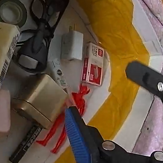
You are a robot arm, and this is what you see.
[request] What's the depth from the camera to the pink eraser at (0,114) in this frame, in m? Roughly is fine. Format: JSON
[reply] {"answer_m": 0.18}
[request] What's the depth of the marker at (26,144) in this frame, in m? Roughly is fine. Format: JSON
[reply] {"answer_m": 0.23}
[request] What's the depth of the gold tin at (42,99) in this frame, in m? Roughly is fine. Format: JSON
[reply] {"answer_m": 0.21}
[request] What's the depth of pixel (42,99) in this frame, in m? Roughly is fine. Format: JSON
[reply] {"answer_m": 0.21}
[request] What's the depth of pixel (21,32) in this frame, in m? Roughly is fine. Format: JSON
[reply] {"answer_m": 0.23}
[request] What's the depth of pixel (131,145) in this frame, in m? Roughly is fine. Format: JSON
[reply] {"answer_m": 0.20}
